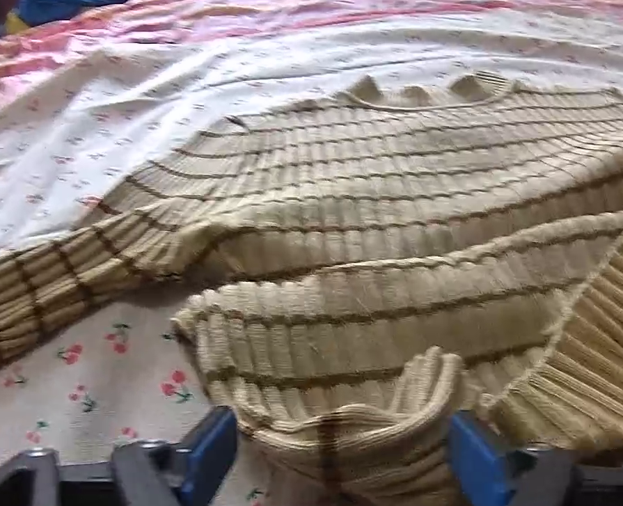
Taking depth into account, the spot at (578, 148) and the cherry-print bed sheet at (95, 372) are 32.8 cm apart.
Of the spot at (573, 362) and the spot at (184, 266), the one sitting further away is the spot at (184, 266).
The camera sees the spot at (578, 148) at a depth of 31.9 cm.
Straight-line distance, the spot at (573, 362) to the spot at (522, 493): 12.3 cm.
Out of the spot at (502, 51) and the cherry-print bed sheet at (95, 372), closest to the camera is the cherry-print bed sheet at (95, 372).
